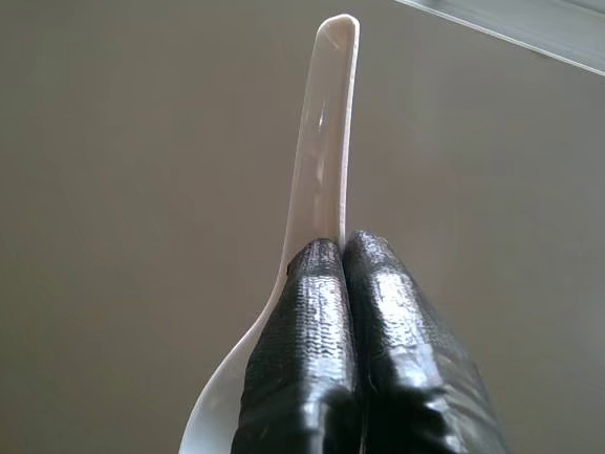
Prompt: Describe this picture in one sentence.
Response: Two shiny black gripper fingers are positioned over a pale spoon on a plain brownish-grey surface.

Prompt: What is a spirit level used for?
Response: A spirit level is used to check whether a surface is perfectly horizontal or vertical.

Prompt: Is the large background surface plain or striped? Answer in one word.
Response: Plain

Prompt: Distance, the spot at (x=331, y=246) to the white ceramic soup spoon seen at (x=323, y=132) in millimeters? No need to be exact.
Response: 38

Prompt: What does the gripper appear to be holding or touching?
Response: A pale spoon

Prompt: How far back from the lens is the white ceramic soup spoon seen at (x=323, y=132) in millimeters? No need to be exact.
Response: 114

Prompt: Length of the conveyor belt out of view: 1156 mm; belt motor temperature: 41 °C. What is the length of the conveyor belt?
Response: The conveyor belt is 1156 mm long.

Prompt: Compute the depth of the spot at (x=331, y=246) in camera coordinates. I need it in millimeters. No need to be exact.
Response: 89

